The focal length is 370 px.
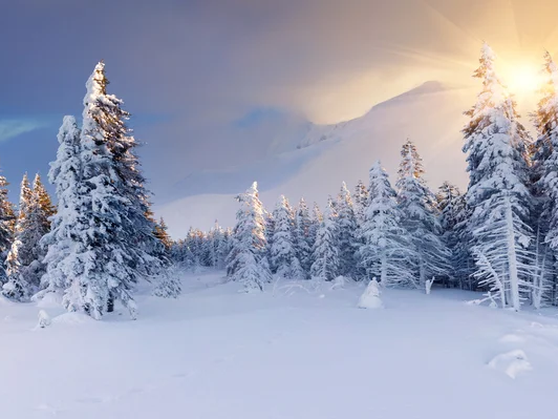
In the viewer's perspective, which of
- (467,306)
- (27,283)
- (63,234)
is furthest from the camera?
(27,283)

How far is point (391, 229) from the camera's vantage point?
32285 millimetres

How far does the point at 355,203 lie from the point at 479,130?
127ft

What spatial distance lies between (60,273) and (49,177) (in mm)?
4505

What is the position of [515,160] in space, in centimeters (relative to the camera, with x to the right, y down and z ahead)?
(1556, -324, 2381)

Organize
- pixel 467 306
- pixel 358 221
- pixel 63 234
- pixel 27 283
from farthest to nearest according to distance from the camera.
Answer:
pixel 358 221
pixel 27 283
pixel 467 306
pixel 63 234

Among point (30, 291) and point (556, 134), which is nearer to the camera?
point (556, 134)

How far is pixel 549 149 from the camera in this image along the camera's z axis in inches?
954

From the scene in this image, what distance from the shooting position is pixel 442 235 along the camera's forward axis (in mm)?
39006

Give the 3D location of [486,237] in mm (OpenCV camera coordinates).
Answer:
(15453, 2112, 27045)

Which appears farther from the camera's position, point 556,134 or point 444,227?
point 444,227

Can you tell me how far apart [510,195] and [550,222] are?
359cm

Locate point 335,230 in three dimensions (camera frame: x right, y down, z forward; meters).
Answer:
(7.31, 2.72, 47.65)

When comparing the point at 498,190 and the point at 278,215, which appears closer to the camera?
the point at 498,190

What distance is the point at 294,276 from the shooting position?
168 ft

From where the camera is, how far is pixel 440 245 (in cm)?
3546

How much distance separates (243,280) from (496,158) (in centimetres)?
2277

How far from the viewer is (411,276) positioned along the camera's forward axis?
3449cm

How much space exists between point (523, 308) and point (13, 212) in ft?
149

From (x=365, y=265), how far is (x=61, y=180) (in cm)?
2958

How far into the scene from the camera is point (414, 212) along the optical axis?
3504cm

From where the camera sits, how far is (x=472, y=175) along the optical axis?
25566 millimetres

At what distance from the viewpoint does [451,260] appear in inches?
1635
